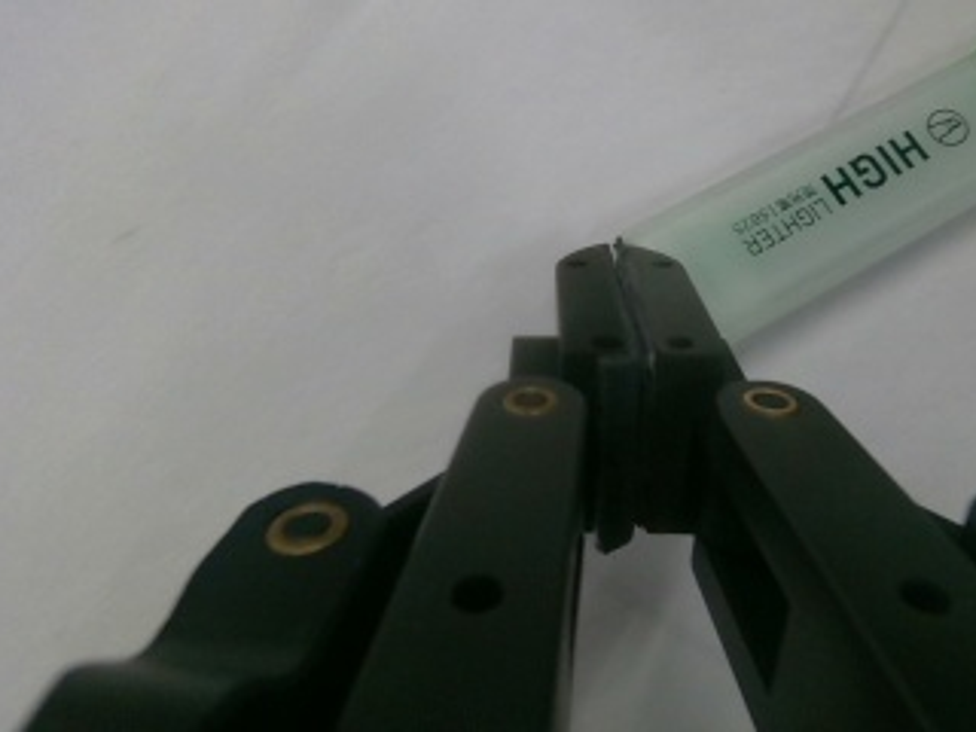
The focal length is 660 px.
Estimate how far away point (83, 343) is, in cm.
11.8
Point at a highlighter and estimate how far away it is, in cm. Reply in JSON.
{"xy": [788, 227], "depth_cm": 11.4}
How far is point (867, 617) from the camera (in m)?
0.052
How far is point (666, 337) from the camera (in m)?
0.085
